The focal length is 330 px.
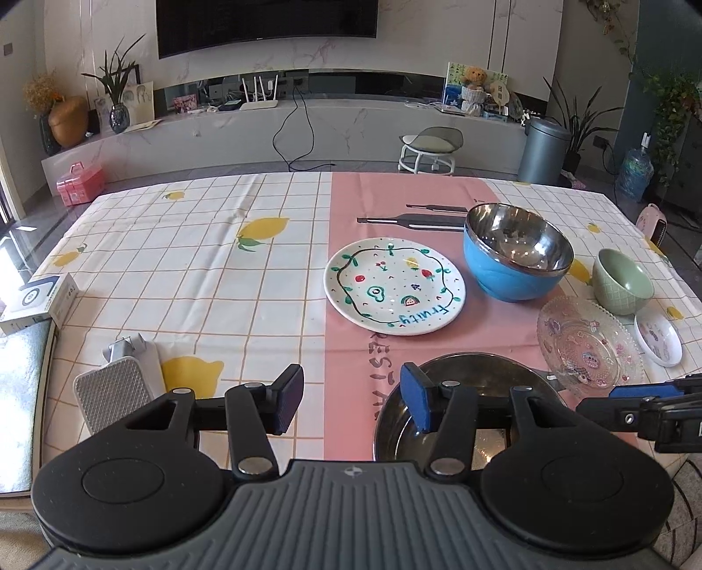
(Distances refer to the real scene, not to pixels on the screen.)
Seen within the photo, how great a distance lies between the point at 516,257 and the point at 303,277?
0.784 ft

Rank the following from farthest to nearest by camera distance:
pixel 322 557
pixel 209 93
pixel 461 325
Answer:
pixel 209 93 > pixel 461 325 > pixel 322 557

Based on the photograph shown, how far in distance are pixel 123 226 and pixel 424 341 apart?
0.476 m

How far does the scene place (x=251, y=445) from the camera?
6.7cm

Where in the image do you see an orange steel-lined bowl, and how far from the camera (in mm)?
(491, 368), 175 mm

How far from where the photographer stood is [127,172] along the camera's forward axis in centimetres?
151.6

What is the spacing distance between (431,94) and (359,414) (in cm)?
196.9

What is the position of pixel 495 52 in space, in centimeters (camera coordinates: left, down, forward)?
(-84.9, -142.1, 140.9)

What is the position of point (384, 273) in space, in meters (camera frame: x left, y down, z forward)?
(-0.035, -0.021, 0.350)

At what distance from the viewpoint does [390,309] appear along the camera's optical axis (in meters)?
0.312

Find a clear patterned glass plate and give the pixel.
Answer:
[588,347]

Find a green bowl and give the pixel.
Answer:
(622,281)

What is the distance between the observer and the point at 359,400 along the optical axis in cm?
24.7

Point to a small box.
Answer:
[40,303]

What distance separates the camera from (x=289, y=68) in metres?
1.483

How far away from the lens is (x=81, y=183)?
4.219 feet

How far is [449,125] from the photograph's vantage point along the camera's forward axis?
5.004 feet

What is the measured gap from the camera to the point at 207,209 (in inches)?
17.83

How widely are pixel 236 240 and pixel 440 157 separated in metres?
1.279

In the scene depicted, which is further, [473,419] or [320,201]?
[320,201]

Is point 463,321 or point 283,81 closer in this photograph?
point 463,321

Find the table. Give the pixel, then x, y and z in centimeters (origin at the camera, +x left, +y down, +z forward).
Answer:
[198,263], at (18.4, -3.5, 36.1)

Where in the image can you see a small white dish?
(658,336)
